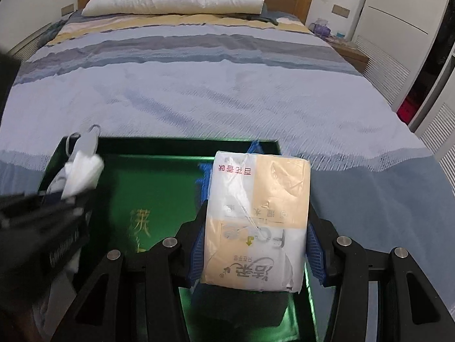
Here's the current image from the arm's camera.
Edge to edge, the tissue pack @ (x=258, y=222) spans 0.049 m.
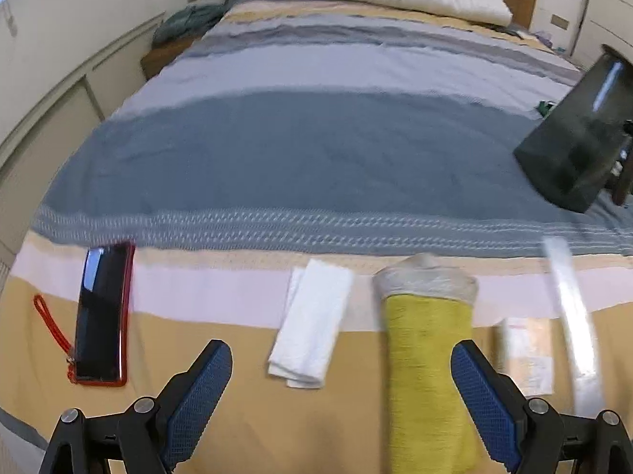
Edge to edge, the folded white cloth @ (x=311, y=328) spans 0.047 m.
